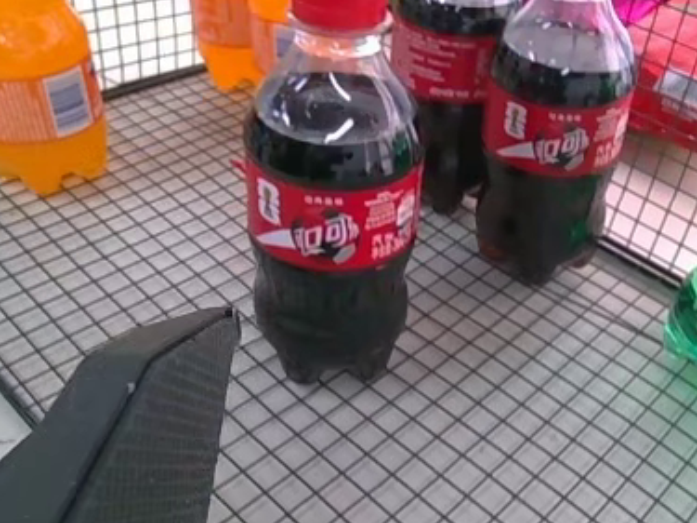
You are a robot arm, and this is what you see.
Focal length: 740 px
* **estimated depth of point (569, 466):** 27 centimetres
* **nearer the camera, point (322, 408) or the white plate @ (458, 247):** not in view
